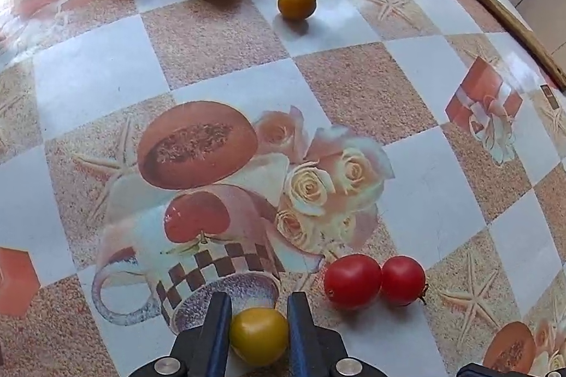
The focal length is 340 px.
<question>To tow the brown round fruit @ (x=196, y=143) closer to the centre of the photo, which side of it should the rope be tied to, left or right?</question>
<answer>right</answer>
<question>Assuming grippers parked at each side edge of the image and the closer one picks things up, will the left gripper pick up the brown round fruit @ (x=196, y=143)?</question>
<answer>yes</answer>
